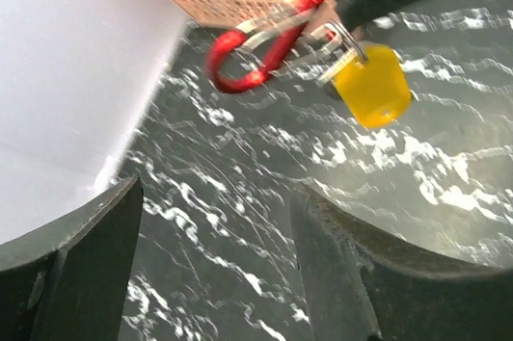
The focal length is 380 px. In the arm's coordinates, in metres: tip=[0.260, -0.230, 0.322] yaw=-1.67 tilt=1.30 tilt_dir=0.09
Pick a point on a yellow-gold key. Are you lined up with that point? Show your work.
Yellow-gold key: pixel (372, 85)
Where the gripper would land, going straight down: (387, 252)
Error right in the picture ≈ 0.064 m (as if seen from straight overhead; perspective puts the point's pixel left of the landing spot)
Error up in the picture ≈ 0.027 m
Picture right, in the arm's axes = (cos(yaw), sin(yaw)) = (cos(-1.67), sin(-1.67)) = (-0.099, -0.995)
Picture up, in the arm's axes = (-sin(yaw), cos(yaw)) = (0.995, -0.099)
Move = error right × picture right + error up × picture up = 0.064 × (-0.099, -0.995) + 0.027 × (0.995, -0.099) = (0.021, -0.066) m
New position = tip + move = (0.260, -0.230) + (0.021, -0.066) = (0.281, -0.296) m
Length of the move = √(0.021² + (-0.066)²) = 0.069 m
Lined up (within 0.02 m)? 0.069 ≥ 0.02, so no
